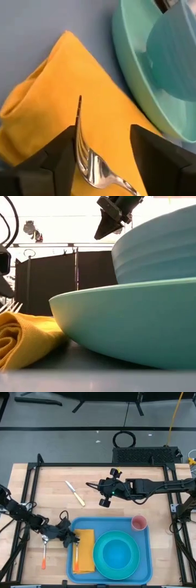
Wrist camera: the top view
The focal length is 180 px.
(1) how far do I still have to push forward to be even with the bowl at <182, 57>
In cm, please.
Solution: Approximately 10.5 centimeters.
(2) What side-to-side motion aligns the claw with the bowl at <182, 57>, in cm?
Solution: Right by 9.8 centimeters.
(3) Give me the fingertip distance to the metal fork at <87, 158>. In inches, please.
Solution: Approximately 0.7 inches.
